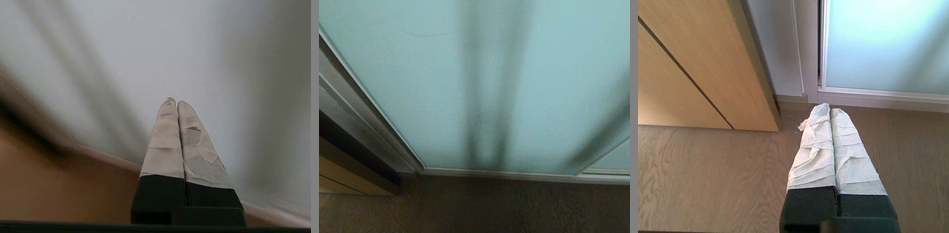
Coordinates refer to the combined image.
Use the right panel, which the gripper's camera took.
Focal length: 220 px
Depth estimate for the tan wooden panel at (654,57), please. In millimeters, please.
437

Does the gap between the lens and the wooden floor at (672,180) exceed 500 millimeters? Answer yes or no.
yes

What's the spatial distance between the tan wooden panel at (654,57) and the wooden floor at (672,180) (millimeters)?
432

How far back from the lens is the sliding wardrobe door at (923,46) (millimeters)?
520

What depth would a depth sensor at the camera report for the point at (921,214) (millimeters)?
601

